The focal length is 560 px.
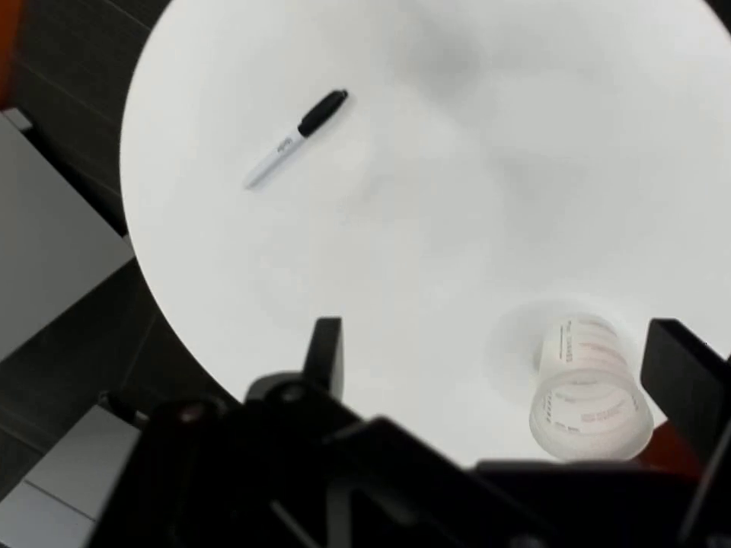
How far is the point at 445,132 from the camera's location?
18.48 inches

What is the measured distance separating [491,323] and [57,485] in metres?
1.51

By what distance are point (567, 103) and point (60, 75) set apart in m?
1.38

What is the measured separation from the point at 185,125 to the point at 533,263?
13.71 inches

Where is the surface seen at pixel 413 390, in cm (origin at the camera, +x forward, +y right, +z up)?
(61.4, 5.3, -12.9)

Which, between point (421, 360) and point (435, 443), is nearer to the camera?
point (421, 360)

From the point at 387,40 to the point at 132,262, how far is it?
1.33 metres

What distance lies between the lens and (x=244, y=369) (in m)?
0.66

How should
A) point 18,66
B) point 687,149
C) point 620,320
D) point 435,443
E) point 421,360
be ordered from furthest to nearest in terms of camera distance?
1. point 18,66
2. point 435,443
3. point 421,360
4. point 620,320
5. point 687,149

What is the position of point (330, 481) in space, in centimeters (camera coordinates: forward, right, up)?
(9.6, -0.6, -3.6)

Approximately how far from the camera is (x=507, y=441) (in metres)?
0.62

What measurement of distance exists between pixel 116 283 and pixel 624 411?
1499 millimetres

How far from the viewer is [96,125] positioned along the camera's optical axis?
1.45 meters

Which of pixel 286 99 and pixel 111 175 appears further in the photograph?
pixel 111 175

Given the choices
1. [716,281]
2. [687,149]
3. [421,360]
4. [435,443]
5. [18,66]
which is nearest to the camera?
[687,149]

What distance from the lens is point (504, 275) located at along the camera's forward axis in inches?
20.40

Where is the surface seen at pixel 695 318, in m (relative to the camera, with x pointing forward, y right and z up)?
(0.491, 0.297, -0.040)

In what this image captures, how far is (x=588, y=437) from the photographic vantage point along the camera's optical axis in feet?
1.52

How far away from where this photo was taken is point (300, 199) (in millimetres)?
537

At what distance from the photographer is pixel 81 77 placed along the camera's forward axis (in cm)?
139.0

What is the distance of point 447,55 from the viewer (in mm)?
439

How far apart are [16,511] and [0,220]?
763 millimetres

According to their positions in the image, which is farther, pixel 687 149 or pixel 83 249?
pixel 83 249
